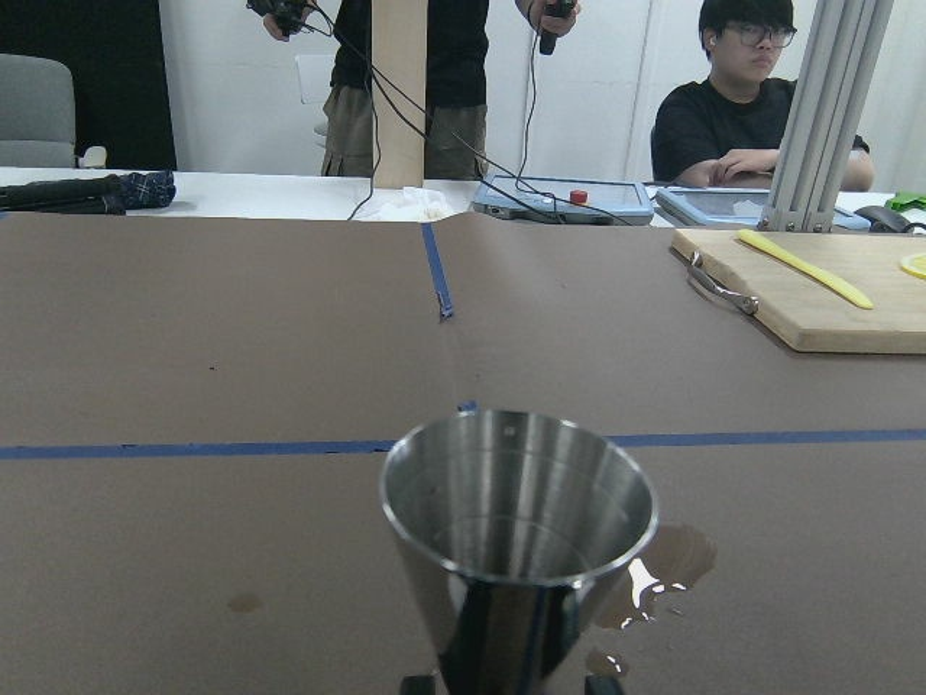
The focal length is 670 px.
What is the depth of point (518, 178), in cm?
122.0
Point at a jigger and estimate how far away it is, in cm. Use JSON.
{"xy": [514, 523], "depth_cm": 14.9}
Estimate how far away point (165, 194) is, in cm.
105.0
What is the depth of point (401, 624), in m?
0.235
